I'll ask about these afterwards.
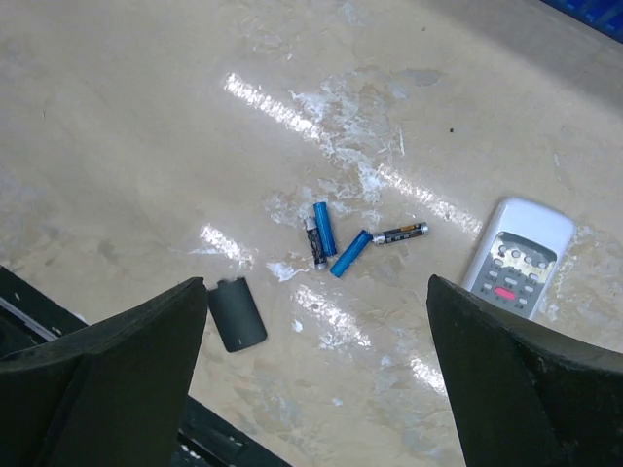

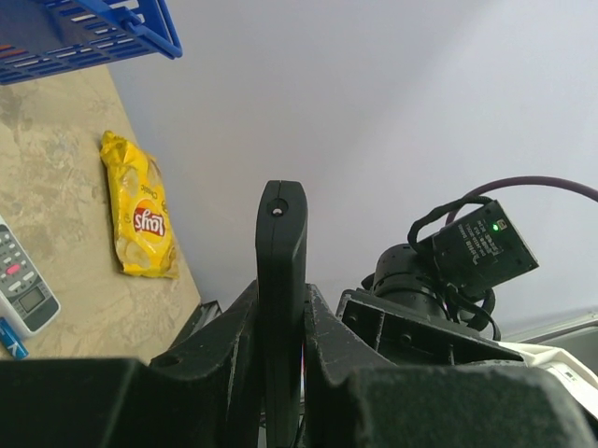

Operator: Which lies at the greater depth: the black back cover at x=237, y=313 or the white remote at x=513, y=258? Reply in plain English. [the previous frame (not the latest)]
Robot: Between the black back cover at x=237, y=313 and the white remote at x=513, y=258, the more distant from the lens is the black back cover.
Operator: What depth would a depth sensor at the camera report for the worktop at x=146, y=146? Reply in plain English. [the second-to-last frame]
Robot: The photo places the worktop at x=146, y=146 at a depth of 328 millimetres.
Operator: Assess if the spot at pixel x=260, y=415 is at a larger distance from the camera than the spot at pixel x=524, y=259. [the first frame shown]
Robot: yes
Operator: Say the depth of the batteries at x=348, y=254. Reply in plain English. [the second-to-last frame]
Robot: The photo places the batteries at x=348, y=254 at a depth of 299 millimetres.
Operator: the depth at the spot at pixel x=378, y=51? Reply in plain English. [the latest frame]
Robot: The spot at pixel x=378, y=51 sits 705 millimetres from the camera.
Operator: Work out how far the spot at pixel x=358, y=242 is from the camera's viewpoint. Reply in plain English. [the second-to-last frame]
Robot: Relative to the camera, the spot at pixel x=358, y=242 sits at a depth of 297 millimetres.
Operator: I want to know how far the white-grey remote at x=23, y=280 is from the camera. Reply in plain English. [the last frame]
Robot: The white-grey remote at x=23, y=280 appears at a camera distance of 348 millimetres.
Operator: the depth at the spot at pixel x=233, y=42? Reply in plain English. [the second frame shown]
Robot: The depth of the spot at pixel x=233, y=42 is 710 millimetres.
